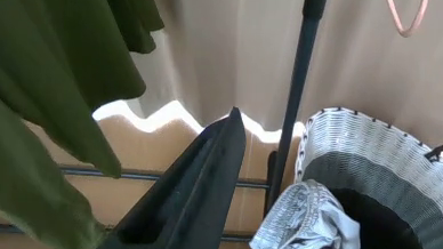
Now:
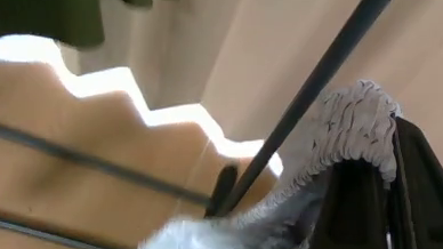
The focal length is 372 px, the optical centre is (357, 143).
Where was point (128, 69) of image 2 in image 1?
[176, 101]
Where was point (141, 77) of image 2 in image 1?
[186, 102]
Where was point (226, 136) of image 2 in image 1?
[265, 129]
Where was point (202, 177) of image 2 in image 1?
[256, 165]
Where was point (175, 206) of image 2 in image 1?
[243, 193]
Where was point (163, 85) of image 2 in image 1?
[202, 101]
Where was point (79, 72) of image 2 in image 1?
[144, 115]
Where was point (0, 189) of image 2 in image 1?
[127, 210]
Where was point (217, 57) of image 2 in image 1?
[236, 73]
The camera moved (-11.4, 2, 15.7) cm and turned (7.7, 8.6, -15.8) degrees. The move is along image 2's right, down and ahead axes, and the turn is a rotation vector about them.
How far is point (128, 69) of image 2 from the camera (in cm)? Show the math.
Same point in image 1: (176, 101)
Lens distortion: too large to triangulate
Estimated depth ≈ 74.8 cm
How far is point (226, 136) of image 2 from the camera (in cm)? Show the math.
Same point in image 1: (265, 129)
Lens distortion: small
With the camera's turn undone = (265, 129) rotated by (-7.7, -8.6, 15.8) degrees = (205, 145)
Shift in x = 205 − 226 = -21 px
Pixels from centre = 205 − 357 = -152 px
Depth = (focal length × move right − pixels from centre × move ahead) ÷ shift = (372 × (-11.4) − (-152) × 15.7) ÷ (-21) = (-4240.8 − (-2386.4)) ÷ (-21) = -1854.4 ÷ (-21) = 88.3 cm
